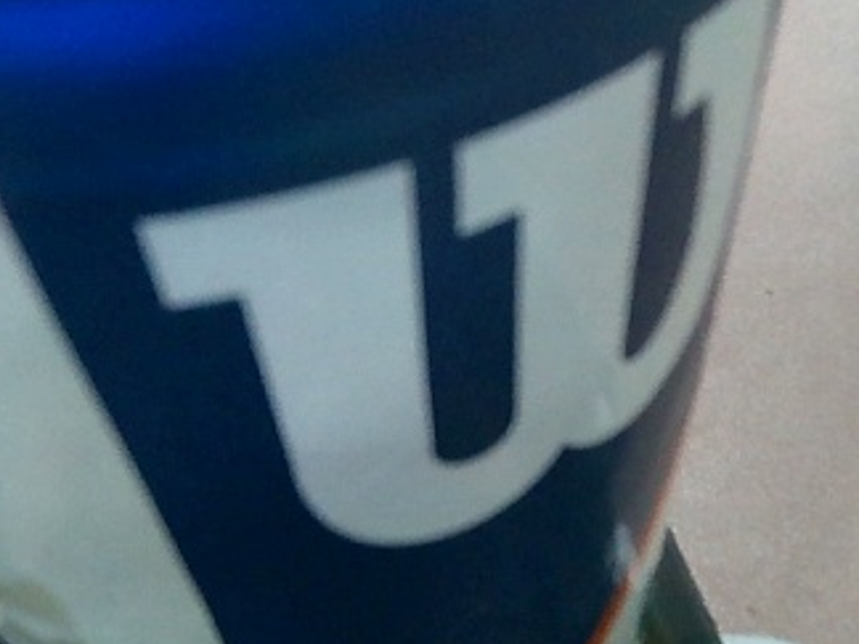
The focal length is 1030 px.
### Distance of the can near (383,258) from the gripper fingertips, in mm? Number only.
123

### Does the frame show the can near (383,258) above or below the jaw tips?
above

